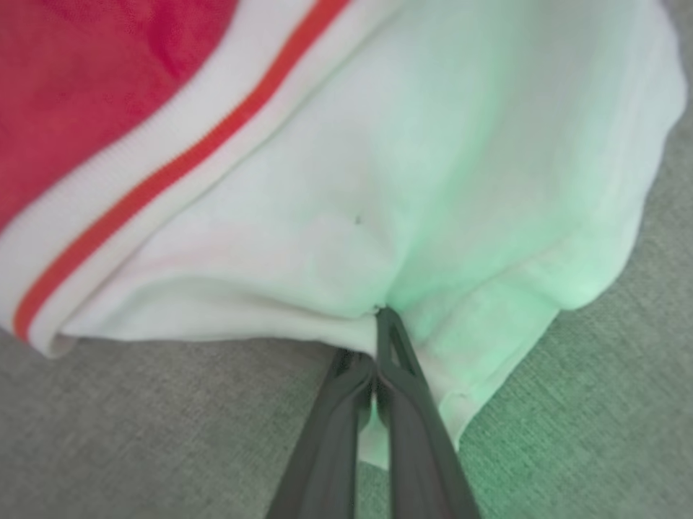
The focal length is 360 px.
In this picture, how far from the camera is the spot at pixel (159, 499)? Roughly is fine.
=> Around 3 inches.
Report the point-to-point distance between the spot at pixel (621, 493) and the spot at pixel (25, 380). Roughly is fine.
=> Around 6 inches.
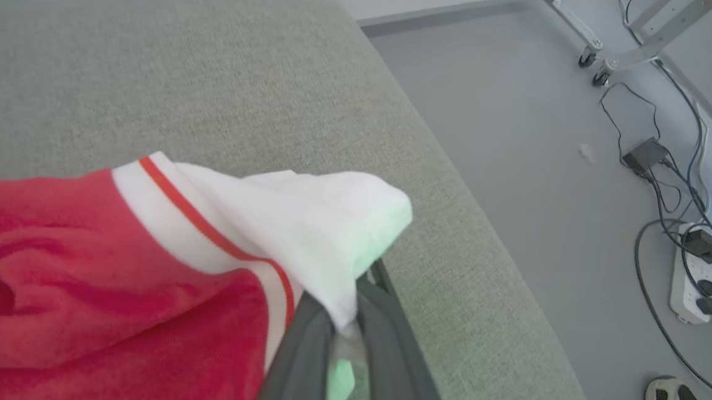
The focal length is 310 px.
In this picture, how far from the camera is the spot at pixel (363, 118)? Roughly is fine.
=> Around 9 inches.
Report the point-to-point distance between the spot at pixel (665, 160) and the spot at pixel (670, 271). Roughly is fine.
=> Around 11 inches.
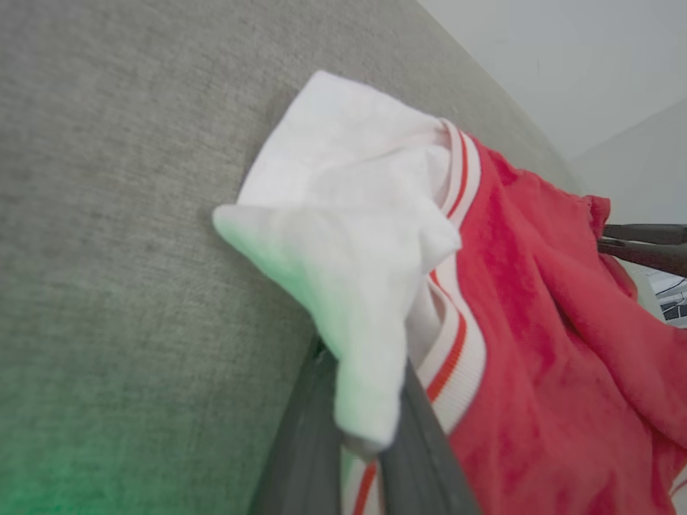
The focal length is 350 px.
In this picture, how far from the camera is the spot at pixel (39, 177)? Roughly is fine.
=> Around 3 inches.
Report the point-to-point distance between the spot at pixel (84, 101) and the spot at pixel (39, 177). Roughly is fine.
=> Around 1 inch.
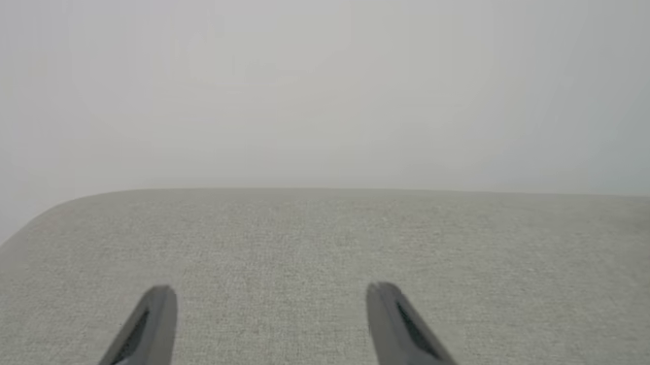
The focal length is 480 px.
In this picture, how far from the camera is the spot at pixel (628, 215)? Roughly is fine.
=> Around 18 inches.
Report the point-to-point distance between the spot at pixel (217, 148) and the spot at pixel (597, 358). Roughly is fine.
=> Around 19 inches.
